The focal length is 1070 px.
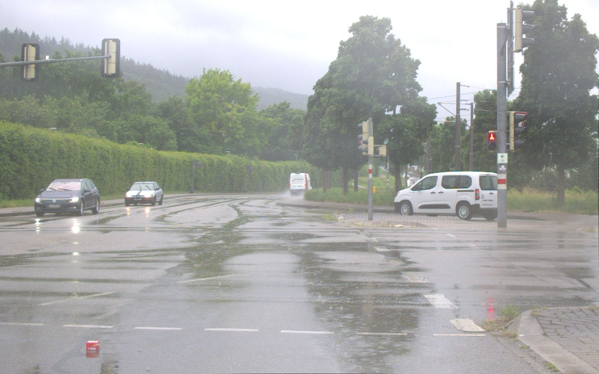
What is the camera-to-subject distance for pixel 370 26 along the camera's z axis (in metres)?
54.4

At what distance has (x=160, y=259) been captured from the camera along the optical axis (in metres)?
18.8

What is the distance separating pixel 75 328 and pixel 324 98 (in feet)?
179

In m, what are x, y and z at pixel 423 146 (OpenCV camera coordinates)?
(6.27, -1.80, 53.02)

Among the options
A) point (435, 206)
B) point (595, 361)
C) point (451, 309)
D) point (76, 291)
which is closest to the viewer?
point (595, 361)

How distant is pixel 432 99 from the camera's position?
55156mm

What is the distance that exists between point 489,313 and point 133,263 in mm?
8222

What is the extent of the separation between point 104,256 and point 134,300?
21.3ft

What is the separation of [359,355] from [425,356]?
1.81ft

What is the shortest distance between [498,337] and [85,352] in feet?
12.3

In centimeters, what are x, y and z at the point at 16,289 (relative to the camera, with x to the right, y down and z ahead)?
(-361, 135, 1373)

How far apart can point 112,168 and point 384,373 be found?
220 feet

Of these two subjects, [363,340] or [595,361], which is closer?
[595,361]

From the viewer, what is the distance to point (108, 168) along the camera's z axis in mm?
72476

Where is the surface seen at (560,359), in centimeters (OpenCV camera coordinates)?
(215, 143, 875)

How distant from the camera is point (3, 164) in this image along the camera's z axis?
51.5 metres

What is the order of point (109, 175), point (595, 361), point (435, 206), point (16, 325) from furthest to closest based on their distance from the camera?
1. point (109, 175)
2. point (435, 206)
3. point (16, 325)
4. point (595, 361)

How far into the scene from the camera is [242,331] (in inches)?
404

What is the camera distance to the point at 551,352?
9.12m

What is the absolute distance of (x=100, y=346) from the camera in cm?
894

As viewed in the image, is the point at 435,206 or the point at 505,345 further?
the point at 435,206

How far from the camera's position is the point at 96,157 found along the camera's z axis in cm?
6845

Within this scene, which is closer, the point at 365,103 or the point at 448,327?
the point at 448,327
